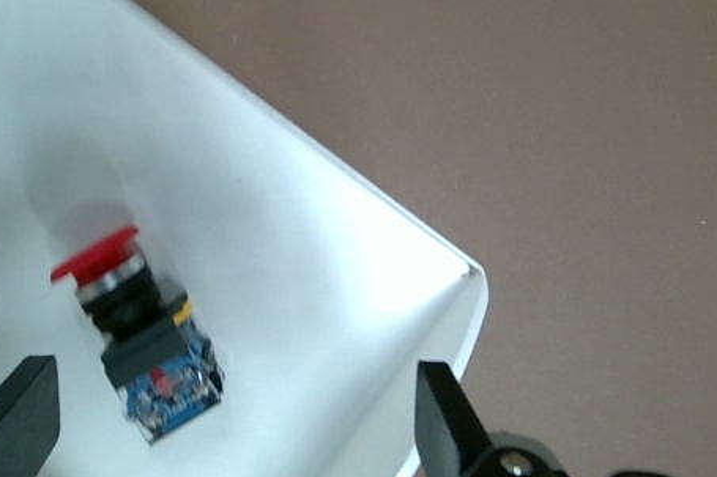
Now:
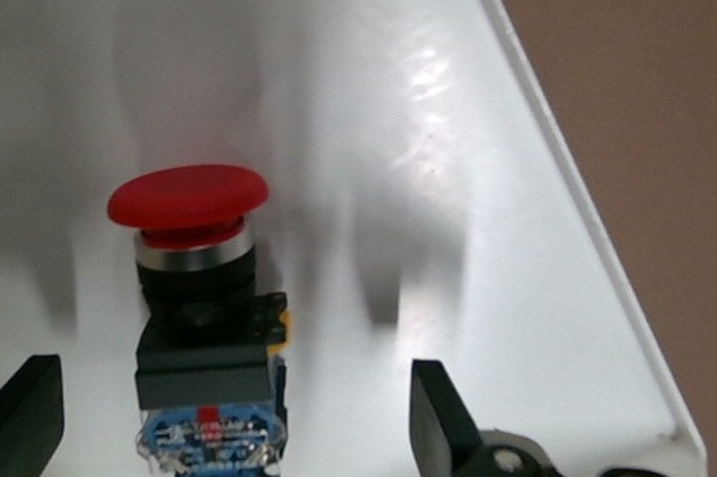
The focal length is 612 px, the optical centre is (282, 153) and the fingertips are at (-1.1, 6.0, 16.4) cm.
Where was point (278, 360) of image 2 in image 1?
[189, 321]
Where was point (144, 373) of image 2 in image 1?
[109, 367]
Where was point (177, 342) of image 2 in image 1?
[120, 339]
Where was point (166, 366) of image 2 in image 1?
[119, 356]
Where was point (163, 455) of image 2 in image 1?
[143, 416]
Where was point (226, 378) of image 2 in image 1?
[156, 347]
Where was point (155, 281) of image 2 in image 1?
[94, 308]
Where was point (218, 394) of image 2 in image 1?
[156, 359]
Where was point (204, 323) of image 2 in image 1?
[129, 319]
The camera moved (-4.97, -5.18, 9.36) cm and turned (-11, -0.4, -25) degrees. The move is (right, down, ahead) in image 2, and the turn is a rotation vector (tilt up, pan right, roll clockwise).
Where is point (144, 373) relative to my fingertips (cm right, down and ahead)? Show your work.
In image 1: (109, 367)
Lens distortion: small
With the camera's turn undone = (109, 367) rotated by (11, 0.4, 25) degrees = (73, 158)
Shift in y = 158 - 373 = -215 px
Pixels from centre = 158 - 153 = 5 px
Depth = (focal length * move down - pixels from centre * move ahead) / shift = (612 * (-5.18) - 5 * 9.36) / (-215) = (-3170.16 - 46.8) / (-215) = -3216.96 / (-215) = 15.0 cm
Right of the camera = (x - centre x) * depth / focal length = (144 - 282) * 15.0 / 612 = -3.4 cm
Down from the camera = (y - centre y) * depth / focal length = (373 - 153) * 15.0 / 612 = 5.4 cm
From the fingertips = (right, down, depth) - fingertips = (-3.4, 5.4, 15.0) - (-1.1, 6.0, 16.4) = (-2.3, -0.6, -1.4) cm
Between the fingers? maybe
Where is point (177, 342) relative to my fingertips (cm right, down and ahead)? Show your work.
In image 1: (120, 339)
Lens distortion: small
With the camera's turn undone = (120, 339) rotated by (11, 0.4, 25) degrees = (92, 138)
Shift in y = 138 - 342 = -204 px
Pixels from centre = 138 - 153 = -15 px
Depth = (focal length * move down - pixels from centre * move ahead) / shift = (612 * (-5.18) - (-15) * 9.36) / (-204) = (-3170.16 - (-140.4)) / (-204) = -3029.76 / (-204) = 14.9 cm
Right of the camera = (x - centre x) * depth / focal length = (177 - 282) * 14.9 / 612 = -2.6 cm
Down from the camera = (y - centre y) * depth / focal length = (342 - 153) * 14.9 / 612 = 4.6 cm
From the fingertips = (right, down, depth) - fingertips = (-2.6, 4.6, 14.9) - (-1.1, 6.0, 16.4) = (-1.5, -1.4, -1.5) cm
Between the fingers? maybe
